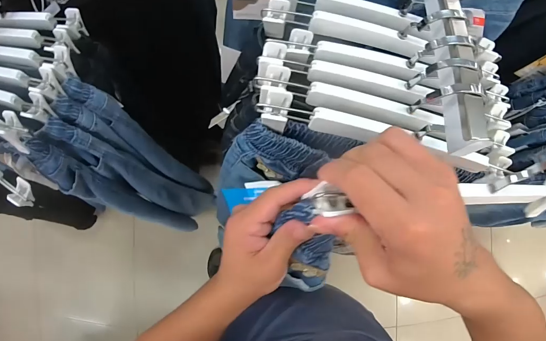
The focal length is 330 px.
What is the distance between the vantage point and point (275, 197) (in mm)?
257

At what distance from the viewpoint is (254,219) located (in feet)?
0.86

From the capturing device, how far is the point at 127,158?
1.678ft

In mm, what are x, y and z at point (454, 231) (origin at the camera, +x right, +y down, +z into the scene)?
(101, 34, 160)

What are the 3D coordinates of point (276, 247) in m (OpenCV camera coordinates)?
(0.002, 0.063, 0.263)

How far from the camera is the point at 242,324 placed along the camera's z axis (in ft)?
1.28

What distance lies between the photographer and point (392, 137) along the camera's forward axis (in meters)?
0.19

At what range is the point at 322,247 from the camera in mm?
277

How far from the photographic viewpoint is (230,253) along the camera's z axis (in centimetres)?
28.1

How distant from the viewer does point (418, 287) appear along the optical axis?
0.17 m

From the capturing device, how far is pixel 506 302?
18.2cm

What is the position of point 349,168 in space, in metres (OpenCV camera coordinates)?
(0.043, -0.001, 0.179)
